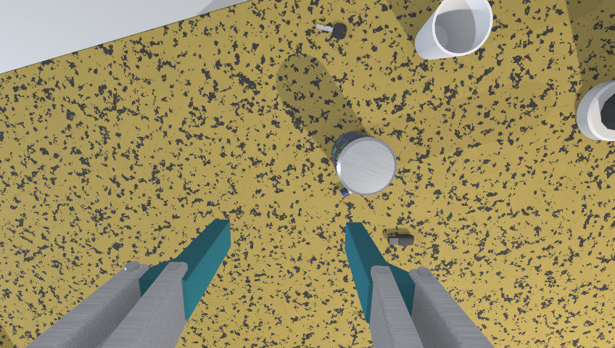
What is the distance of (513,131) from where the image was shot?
418mm

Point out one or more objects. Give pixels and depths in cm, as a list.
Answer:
- plug (401, 239): 44.8 cm
- can (363, 162): 32.2 cm
- key (335, 30): 38.6 cm
- cup (455, 29): 36.6 cm

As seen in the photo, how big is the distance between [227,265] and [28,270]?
373 millimetres

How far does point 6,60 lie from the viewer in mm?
1036

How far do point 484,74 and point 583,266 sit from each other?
392mm

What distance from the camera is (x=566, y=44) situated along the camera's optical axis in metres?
0.388

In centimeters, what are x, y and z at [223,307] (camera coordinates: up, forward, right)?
(-25.5, 50.3, -16.1)

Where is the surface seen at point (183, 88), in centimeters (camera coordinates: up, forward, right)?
(13.4, 41.2, -19.3)

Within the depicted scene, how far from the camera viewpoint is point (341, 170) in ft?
1.066

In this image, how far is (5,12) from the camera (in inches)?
39.25

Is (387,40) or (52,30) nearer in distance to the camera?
(387,40)

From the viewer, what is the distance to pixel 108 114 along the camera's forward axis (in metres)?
0.423

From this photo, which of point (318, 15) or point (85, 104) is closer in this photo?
point (318, 15)

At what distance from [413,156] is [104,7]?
123.4 centimetres

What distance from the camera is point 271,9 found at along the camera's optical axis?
1.261 feet

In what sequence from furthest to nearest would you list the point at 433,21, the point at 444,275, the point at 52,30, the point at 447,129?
the point at 52,30
the point at 444,275
the point at 447,129
the point at 433,21

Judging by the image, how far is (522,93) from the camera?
1.327 feet

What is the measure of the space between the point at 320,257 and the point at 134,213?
33.5 centimetres
